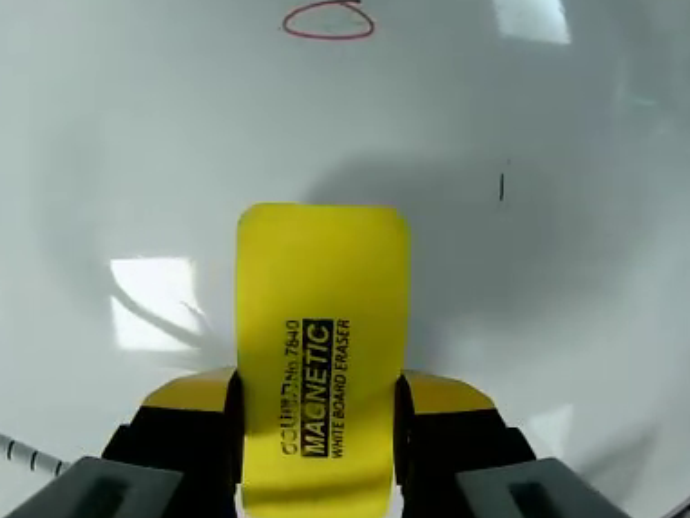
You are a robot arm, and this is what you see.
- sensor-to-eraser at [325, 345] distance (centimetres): 9.7
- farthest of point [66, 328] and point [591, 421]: point [591, 421]
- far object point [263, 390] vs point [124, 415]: point [124, 415]
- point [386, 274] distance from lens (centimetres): 10.0
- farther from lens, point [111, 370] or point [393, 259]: point [111, 370]
